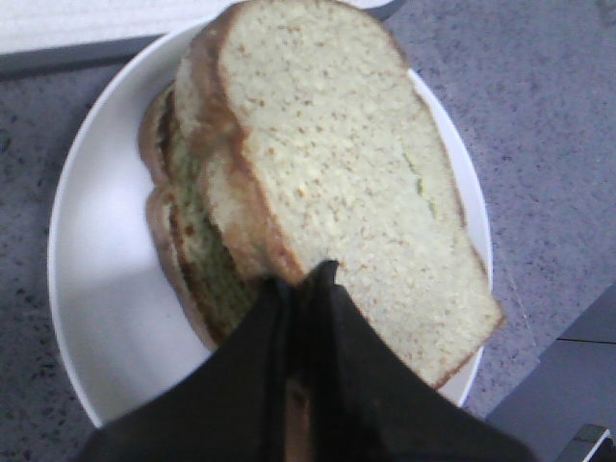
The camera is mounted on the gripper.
Query: Let me know the depth of the surface at (346, 321).
Result: 10 cm
Query: Quick one: the surface at (237, 365) nearer the lens than the surface at (151, 369)?
Result: yes
Query: how far behind the surface at (297, 38), depth-wise, is the surface at (415, 128)?
Result: 3 cm
Query: What distance is the surface at (109, 239) from the camera at?
Result: 15 cm
